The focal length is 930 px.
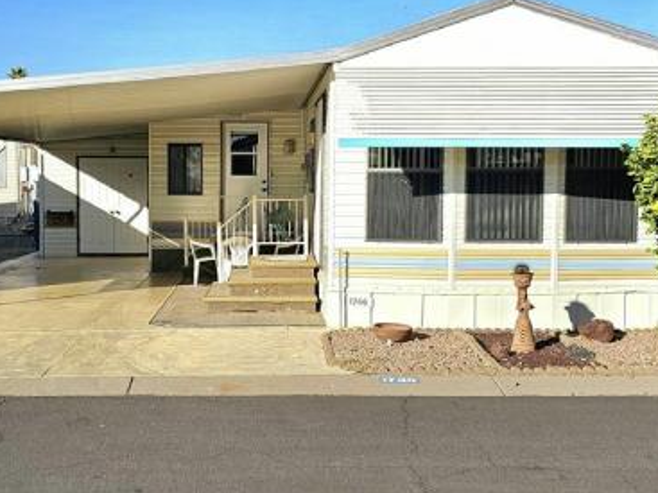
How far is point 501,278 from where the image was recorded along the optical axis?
11.4 metres

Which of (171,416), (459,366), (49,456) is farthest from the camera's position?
(459,366)

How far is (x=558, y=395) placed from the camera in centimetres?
837

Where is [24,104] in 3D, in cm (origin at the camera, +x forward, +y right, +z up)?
(1174, -393, 183)

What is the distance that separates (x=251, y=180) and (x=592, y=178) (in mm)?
6709

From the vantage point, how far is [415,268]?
11336 mm

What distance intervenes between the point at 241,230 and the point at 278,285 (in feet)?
10.9

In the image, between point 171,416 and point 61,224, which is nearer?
point 171,416

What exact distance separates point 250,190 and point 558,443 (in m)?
10.4

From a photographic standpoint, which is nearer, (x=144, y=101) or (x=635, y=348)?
(x=635, y=348)

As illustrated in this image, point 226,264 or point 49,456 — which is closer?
point 49,456

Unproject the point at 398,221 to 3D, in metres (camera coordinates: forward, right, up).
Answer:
(11.36, 0.85, 0.31)

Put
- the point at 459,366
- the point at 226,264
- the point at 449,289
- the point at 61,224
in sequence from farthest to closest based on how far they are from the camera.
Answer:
the point at 61,224 > the point at 226,264 > the point at 449,289 > the point at 459,366

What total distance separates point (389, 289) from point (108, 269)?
28.2ft

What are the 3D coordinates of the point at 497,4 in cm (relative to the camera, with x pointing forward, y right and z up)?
(1101, 196, 283)

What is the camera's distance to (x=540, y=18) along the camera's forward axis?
36.3 feet

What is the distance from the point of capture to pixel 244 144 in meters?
16.5

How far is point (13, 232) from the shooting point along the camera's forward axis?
3227 centimetres

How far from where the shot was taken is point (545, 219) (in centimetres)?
1142

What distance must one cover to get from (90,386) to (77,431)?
1573 millimetres

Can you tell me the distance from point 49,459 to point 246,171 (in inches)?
425

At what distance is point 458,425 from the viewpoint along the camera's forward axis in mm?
7194

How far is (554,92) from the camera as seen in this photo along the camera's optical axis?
11.0 m
